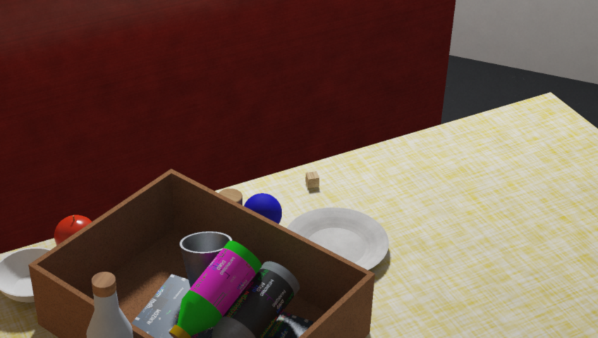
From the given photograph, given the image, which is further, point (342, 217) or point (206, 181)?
point (206, 181)

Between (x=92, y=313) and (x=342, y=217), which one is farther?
(x=342, y=217)

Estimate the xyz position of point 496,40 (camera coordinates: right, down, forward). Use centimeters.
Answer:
(71.2, -46.3, 391.0)

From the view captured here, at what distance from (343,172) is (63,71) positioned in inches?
22.33

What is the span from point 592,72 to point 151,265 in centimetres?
251.3

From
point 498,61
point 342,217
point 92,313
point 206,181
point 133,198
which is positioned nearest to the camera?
point 92,313

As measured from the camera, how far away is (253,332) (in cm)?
151.9

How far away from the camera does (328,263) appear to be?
1609mm

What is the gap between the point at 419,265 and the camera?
5.788 feet

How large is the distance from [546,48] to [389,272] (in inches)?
91.05

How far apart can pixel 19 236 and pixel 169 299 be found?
27.17 inches

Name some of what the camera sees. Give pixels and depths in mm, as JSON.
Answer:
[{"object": "plate", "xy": [344, 234], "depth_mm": 1816}, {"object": "block", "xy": [312, 179], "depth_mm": 1912}]

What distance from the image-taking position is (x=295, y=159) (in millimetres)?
2468

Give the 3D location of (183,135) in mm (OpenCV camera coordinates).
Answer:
(-242, -70, 2278)

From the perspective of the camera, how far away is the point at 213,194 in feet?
5.60

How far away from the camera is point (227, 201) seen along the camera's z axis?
1694mm

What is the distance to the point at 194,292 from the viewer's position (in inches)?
59.75

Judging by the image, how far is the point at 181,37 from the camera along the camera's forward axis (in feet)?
7.02
